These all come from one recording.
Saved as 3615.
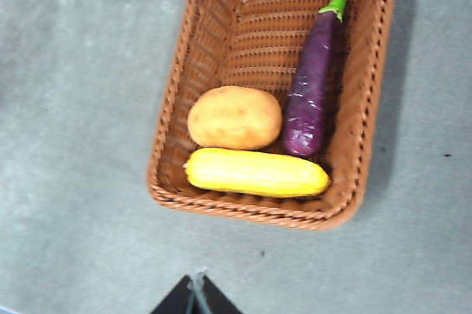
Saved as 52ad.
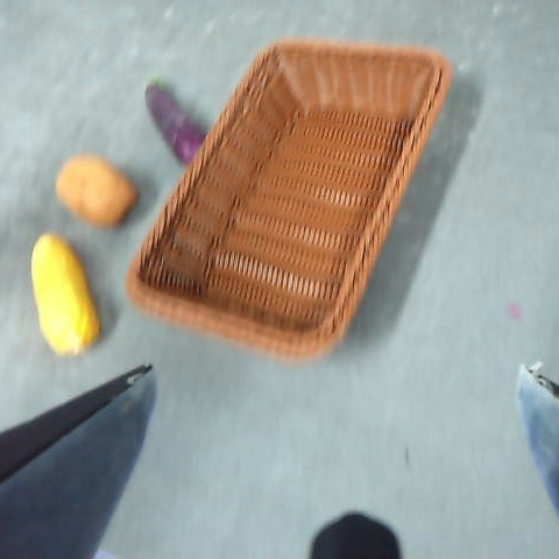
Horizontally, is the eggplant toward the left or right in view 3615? right
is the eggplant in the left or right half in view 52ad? left
